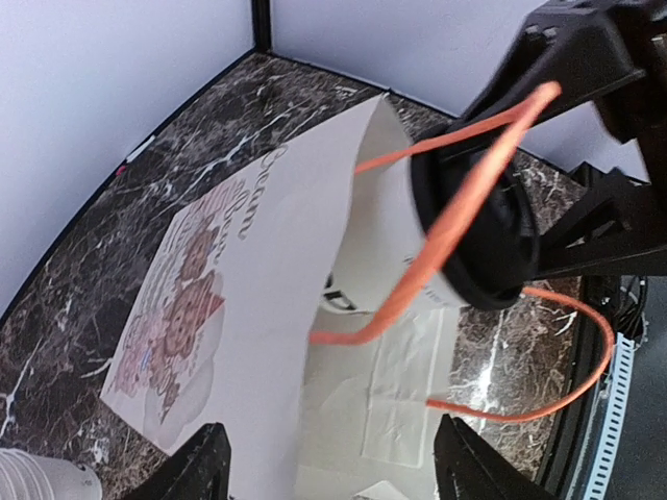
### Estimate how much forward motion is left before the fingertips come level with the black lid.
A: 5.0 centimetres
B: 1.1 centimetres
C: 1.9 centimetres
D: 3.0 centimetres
A: 5.0 centimetres

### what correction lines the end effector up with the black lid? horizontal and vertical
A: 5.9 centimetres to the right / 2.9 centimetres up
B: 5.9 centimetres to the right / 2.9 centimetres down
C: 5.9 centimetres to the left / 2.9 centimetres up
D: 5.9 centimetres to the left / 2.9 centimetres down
A: 5.9 centimetres to the right / 2.9 centimetres up

